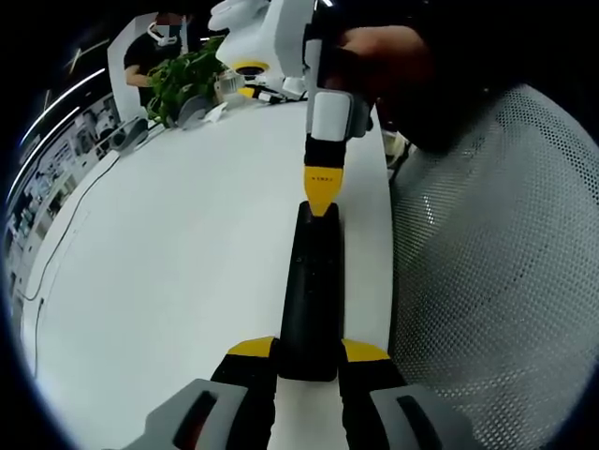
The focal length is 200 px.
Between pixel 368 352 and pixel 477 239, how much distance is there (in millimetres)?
96

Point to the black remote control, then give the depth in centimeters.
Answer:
(311, 298), 12.9 centimeters

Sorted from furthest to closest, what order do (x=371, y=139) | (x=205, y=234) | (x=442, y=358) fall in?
(x=371, y=139)
(x=205, y=234)
(x=442, y=358)

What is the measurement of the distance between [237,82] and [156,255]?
566 mm

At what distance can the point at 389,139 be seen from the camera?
74.5 cm

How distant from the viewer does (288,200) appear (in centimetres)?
20.5

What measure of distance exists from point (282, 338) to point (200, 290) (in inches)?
3.15

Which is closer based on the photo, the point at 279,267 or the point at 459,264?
the point at 459,264

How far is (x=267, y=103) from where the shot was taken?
470mm

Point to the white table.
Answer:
(187, 282)

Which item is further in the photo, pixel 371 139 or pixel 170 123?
pixel 170 123

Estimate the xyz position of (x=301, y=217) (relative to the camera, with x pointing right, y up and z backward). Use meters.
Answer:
(-0.007, 0.019, -0.172)

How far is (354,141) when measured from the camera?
29.6 cm

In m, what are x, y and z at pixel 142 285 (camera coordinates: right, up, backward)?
(-0.166, -0.045, -0.141)

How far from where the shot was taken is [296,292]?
0.133m

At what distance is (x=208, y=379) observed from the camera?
3.95 inches

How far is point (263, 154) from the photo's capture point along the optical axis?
0.270 metres

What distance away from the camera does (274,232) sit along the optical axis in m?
0.179

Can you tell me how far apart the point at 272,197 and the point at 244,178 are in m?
0.057
